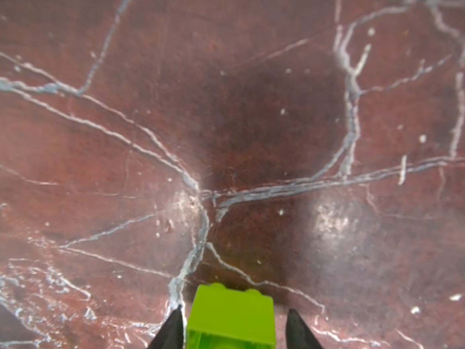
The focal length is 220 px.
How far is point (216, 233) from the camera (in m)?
0.090
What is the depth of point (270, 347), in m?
0.080
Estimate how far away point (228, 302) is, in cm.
8.8
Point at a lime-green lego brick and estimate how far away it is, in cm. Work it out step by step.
Pixel: (230, 336)
Opposite edges: (186, 332), (275, 348)
Span in the image = sqrt((275 - 186)**2 + (348 - 332)**2) = 90 px
Actual span ~ 3.3 cm
Distance = focal length * actual span / span in the image = 220 * 3.3 / 90 = 8.1 cm
